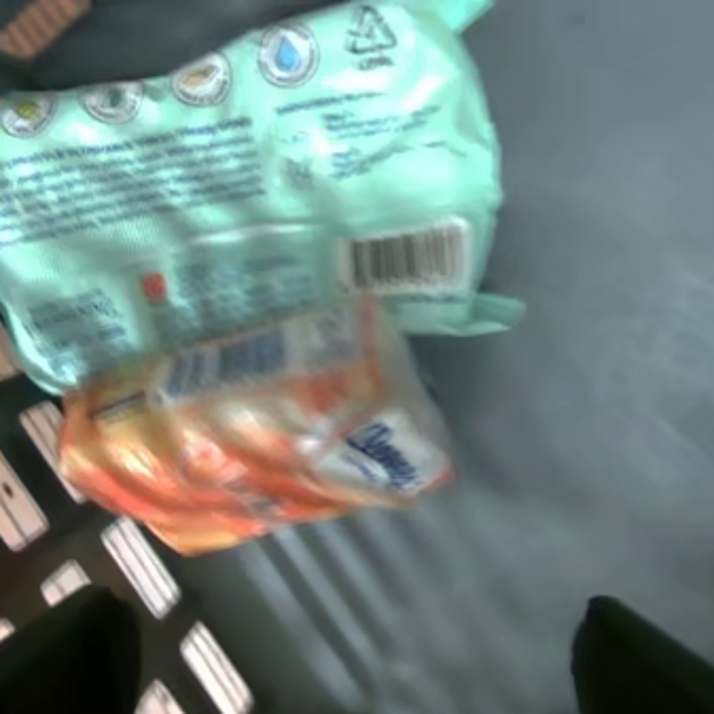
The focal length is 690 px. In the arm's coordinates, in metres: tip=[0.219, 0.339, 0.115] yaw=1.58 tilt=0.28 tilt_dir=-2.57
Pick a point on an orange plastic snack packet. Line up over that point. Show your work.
Orange plastic snack packet: pixel (270, 431)
Going straight down, the gripper lands at: (386, 485)
Gap right in the image ≈ -0.021 m
Gap up in the image ≈ 0.016 m
Image right, in the arm's axes = (cos(yaw), sin(yaw)) = (cos(1.58), sin(1.58)) = (-0.009, 1.000)
Image up, in the arm's axes = (-sin(yaw), cos(yaw)) = (-1.000, -0.009)
Move = gap right × image right + gap up × image up = -0.021 × (-0.009, 1.000) + 0.016 × (-1.000, -0.009) = (-0.016, -0.021) m
Target = tip + move = (0.219, 0.339) + (-0.016, -0.021) = (0.203, 0.318) m
Length of the move = √((-0.016)² + (-0.021)²) = 0.026 m
Lined up to begin with (within 0.02 m)? 0.026 ≥ 0.02, so no
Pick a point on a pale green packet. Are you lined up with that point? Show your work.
Pale green packet: pixel (255, 183)
Going straight down, the gripper lands at: (386, 485)
Gap right in the image ≈ -0.030 m
Gap up in the image ≈ 0.063 m
Image right, in the arm's axes = (cos(yaw), sin(yaw)) = (cos(1.58), sin(1.58)) = (-0.009, 1.000)
Image up, in the arm's axes = (-sin(yaw), cos(yaw)) = (-1.000, -0.009)
Move = gap right × image right + gap up × image up = -0.030 × (-0.009, 1.000) + 0.063 × (-1.000, -0.009) = (-0.063, -0.031) m
Target = tip + move = (0.219, 0.339) + (-0.063, -0.031) = (0.156, 0.308) m
Length of the move = √((-0.063)² + (-0.031)²) = 0.070 m
Lined up (within 0.02 m)? 0.070 ≥ 0.02, so no
